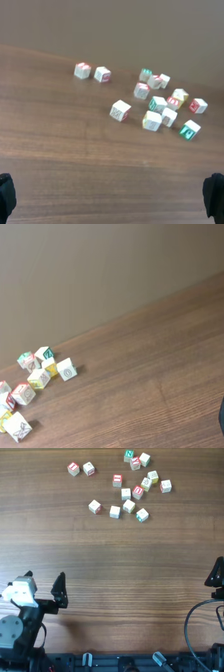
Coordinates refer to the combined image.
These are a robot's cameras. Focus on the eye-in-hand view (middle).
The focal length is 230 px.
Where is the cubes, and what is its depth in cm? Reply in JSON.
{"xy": [27, 384], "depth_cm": 46.1}
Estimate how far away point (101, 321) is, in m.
0.64
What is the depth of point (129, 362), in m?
0.43
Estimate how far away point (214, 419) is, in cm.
26.8
